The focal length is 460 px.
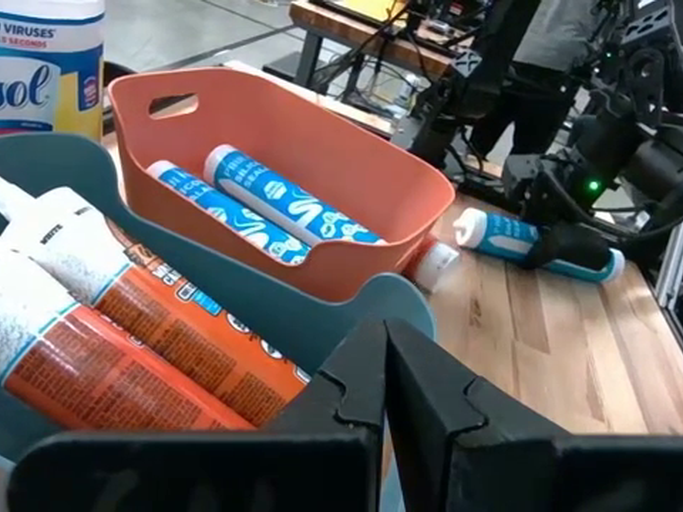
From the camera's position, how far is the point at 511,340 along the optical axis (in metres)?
0.481

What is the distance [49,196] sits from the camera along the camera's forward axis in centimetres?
25.4

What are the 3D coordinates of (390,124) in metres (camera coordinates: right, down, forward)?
(0.090, -0.239, 0.839)

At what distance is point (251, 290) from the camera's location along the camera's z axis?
0.315 metres

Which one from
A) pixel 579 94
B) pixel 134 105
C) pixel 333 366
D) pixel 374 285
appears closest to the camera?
pixel 333 366

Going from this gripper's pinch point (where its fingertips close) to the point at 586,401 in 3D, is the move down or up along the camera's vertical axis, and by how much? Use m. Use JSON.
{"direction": "down", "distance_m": 0.122}

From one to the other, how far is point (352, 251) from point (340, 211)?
0.204 metres

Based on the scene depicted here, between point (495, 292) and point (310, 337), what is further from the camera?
point (495, 292)

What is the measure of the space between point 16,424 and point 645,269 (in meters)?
0.833

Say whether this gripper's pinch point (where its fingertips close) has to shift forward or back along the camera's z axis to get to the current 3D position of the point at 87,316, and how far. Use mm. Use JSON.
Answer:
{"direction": "forward", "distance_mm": 102}

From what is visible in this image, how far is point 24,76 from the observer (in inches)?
12.21

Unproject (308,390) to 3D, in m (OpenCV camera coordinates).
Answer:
(-0.005, 0.020, 0.068)

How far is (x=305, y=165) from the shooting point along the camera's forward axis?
51.8cm

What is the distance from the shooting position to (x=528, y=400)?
16.40 inches

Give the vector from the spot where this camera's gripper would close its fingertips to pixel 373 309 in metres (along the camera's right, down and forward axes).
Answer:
(0.009, 0.014, 0.187)

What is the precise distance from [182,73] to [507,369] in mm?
435

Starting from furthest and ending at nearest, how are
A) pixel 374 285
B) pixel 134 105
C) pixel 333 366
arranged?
pixel 134 105
pixel 374 285
pixel 333 366

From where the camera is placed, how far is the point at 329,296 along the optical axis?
1.087 feet

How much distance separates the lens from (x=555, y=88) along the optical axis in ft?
5.493

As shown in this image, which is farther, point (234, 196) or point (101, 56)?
point (234, 196)

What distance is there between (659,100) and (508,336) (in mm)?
270

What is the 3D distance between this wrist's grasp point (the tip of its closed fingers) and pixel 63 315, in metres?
0.166

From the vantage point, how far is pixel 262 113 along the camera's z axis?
524 mm

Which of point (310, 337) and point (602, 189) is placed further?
point (602, 189)

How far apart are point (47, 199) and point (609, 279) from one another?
2.120 ft

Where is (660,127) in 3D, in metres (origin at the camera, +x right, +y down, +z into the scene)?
(0.313, -0.126, 0.443)

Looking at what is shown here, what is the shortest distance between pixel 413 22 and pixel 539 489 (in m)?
2.112
